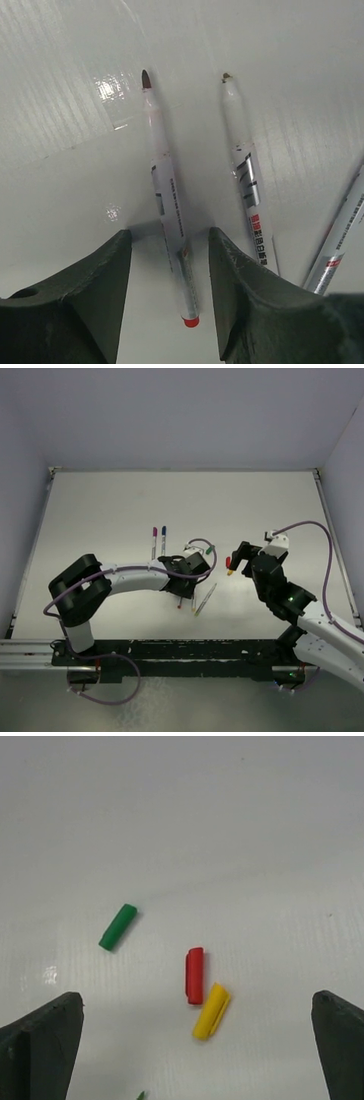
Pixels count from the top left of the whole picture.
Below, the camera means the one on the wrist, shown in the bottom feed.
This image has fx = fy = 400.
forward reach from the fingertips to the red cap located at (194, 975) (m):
0.093
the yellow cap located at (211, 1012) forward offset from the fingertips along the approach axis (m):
0.067
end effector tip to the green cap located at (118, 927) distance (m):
0.190
